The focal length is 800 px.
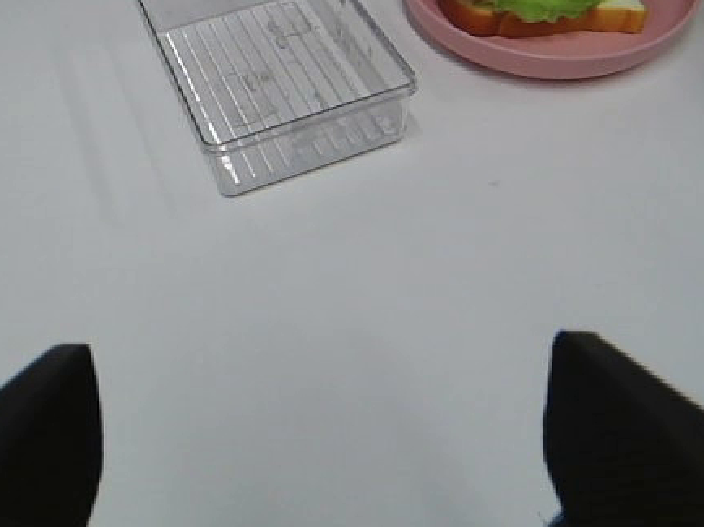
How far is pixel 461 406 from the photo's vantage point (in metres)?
0.397

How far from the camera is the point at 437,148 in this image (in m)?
0.499

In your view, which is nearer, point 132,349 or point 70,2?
point 132,349

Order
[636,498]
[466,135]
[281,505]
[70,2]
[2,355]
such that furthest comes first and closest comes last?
[70,2] → [466,135] → [2,355] → [281,505] → [636,498]

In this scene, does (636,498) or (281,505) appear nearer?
(636,498)

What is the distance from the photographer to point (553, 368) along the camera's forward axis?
0.396 ft

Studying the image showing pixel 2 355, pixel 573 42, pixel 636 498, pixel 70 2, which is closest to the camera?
pixel 636 498

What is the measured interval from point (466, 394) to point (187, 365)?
139mm

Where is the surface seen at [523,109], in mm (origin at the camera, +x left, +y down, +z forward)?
(-111, -100, 519)

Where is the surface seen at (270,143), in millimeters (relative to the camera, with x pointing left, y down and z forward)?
(47, -69, 453)

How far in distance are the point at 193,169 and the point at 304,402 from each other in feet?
0.562

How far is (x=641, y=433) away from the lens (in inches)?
3.76

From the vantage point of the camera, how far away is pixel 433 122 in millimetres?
512

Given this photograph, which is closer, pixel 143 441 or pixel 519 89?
pixel 143 441

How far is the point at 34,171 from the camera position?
48.6 cm

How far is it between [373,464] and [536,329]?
4.36 inches

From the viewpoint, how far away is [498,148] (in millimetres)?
499

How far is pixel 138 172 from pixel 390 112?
15.9 centimetres

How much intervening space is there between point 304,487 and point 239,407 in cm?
5.0

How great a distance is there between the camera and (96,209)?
18.43 inches

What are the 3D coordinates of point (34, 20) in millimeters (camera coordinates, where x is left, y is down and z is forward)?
(236, -181, 576)

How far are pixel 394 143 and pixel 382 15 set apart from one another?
0.132 meters

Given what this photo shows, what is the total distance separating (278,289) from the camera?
0.436 m
